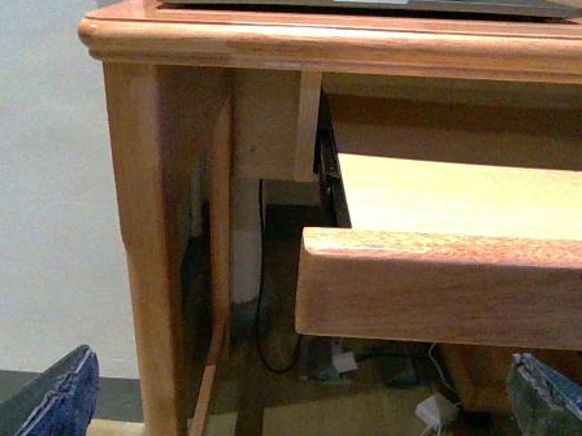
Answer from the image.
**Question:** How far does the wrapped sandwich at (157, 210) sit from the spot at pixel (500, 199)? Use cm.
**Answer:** I don't see any wrapped sandwich in this image.

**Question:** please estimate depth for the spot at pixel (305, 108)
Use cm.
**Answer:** 35.8 cm

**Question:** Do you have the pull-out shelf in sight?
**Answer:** Yes

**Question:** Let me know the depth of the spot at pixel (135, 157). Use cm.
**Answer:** 37.2 cm

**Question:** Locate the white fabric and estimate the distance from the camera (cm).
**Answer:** I'd need a view that shows the white fabric, and this one doesn't.

